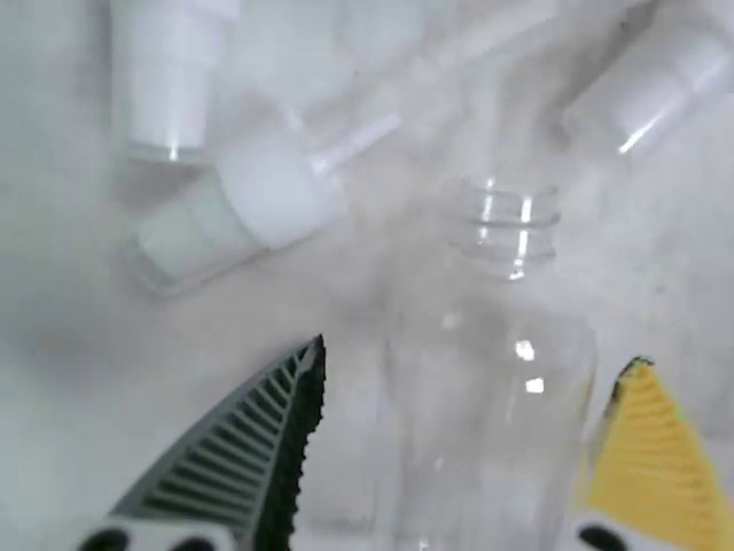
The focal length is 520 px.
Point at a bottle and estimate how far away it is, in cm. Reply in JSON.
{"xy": [490, 372], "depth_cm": 13.3}
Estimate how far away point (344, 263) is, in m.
0.12
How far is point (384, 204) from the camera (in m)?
0.12
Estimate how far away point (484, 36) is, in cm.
10.8
